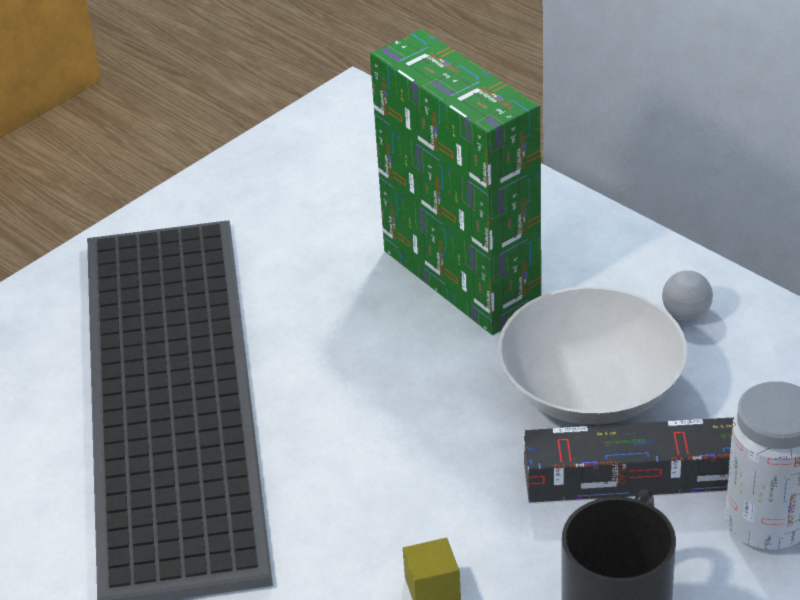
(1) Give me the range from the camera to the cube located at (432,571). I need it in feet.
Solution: 4.7 ft
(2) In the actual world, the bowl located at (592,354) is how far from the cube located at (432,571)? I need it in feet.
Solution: 1.0 ft
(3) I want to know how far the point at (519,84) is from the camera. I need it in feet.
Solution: 11.7 ft
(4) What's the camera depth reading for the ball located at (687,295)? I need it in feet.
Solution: 5.4 ft
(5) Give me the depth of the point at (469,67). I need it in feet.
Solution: 5.2 ft
